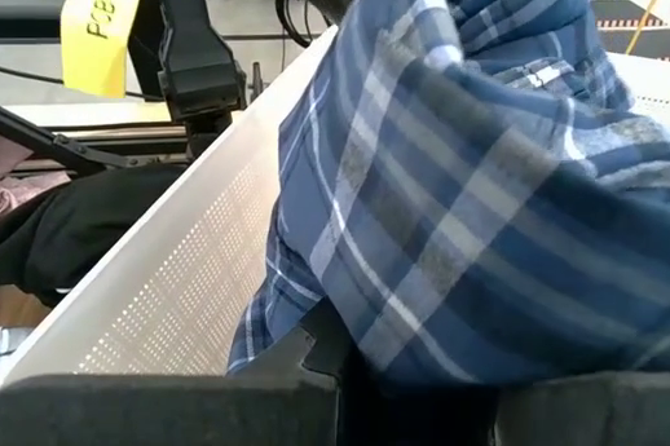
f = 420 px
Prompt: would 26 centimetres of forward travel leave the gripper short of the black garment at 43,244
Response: No.

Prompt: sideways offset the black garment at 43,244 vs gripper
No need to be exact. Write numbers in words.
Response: Twenty-four centimetres to the left.

